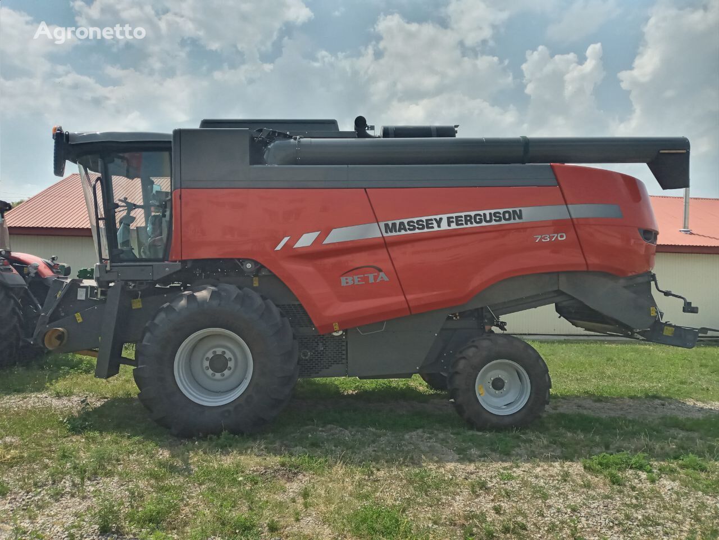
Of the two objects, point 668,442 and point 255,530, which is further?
point 668,442

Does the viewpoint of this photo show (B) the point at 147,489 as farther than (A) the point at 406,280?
No

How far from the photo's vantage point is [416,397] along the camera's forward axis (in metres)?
7.04

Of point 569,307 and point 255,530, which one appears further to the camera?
point 569,307

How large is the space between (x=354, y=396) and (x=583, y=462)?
323cm

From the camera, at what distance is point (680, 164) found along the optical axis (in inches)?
240

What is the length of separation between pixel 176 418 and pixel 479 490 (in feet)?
9.75

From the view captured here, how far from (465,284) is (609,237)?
1.82m

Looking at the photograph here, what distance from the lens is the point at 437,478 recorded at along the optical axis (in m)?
4.10

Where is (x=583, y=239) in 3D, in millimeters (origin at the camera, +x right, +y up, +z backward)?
(2556, 349, -5699)

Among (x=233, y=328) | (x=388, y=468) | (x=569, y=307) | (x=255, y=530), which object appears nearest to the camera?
(x=255, y=530)

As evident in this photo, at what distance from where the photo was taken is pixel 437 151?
5715mm

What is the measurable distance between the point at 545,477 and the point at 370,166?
3509 mm

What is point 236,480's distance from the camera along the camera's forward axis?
3.97 metres

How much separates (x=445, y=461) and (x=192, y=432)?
98.1 inches

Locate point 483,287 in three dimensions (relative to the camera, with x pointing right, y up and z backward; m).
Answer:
(1.38, -0.19, -5.56)

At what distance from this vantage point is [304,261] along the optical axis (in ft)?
17.6

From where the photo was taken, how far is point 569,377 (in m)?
8.77

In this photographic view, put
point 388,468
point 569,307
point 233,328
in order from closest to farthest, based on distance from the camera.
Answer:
point 388,468
point 233,328
point 569,307

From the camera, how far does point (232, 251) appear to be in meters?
5.34

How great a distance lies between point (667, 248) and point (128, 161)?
1603cm

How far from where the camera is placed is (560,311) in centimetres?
653

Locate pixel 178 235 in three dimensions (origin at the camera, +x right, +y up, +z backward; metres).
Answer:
(-1.93, 0.37, -5.36)
